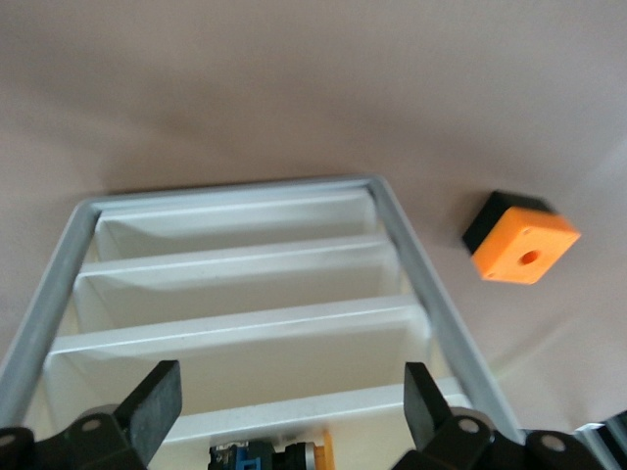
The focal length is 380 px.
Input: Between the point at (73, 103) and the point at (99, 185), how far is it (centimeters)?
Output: I'd say 7.8 cm.
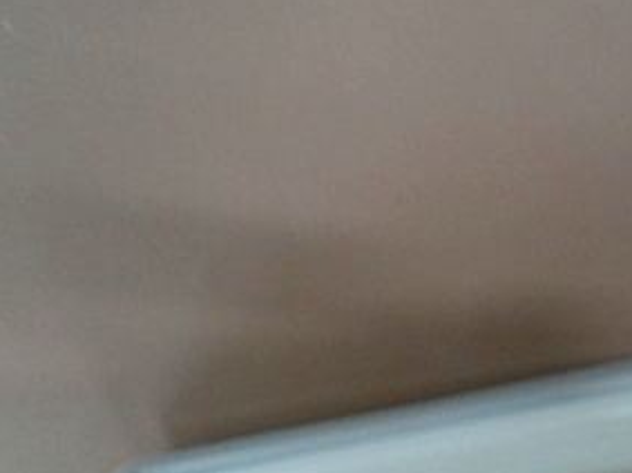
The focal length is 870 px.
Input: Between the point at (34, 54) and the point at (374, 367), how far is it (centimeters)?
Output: I'd say 17.2 cm.
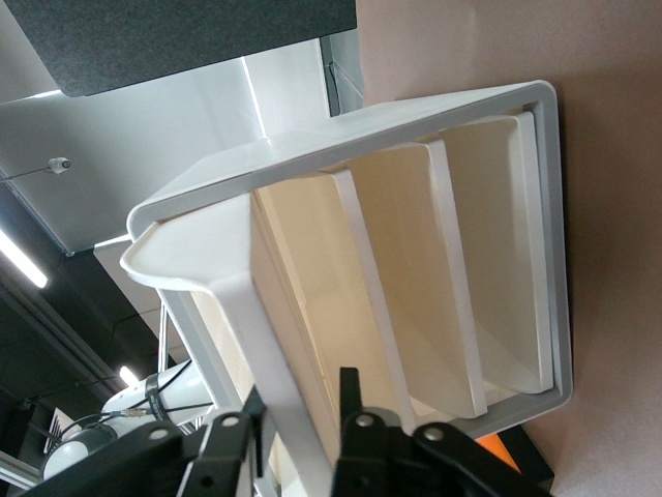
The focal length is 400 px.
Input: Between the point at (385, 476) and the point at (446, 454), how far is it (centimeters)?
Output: I'd say 2.2 cm.
